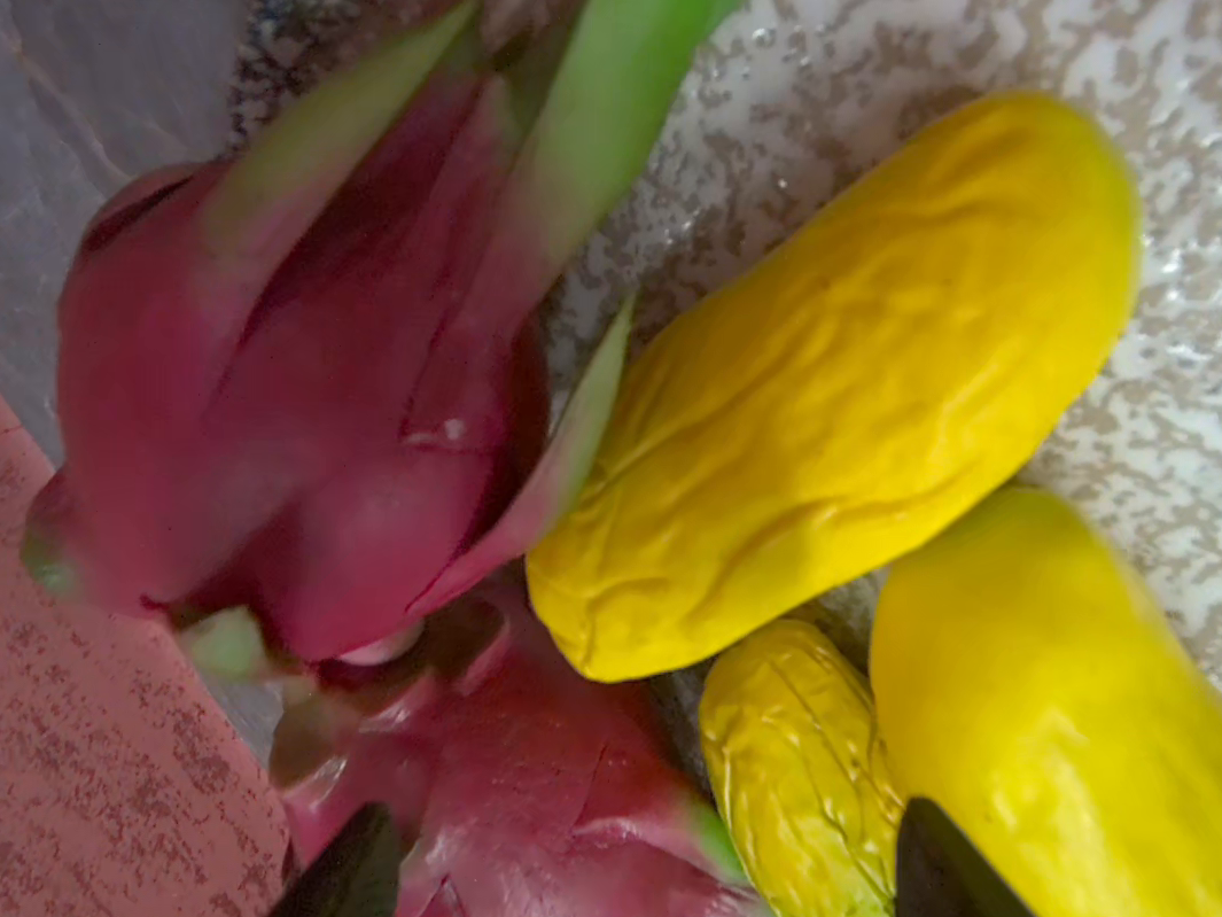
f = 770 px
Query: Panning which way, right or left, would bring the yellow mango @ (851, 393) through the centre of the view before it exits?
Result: right
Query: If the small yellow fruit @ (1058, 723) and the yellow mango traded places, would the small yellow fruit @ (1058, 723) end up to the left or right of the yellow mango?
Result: left
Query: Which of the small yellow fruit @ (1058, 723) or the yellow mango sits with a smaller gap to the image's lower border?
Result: the small yellow fruit
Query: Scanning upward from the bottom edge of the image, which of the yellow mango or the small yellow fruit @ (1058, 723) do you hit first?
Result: the small yellow fruit
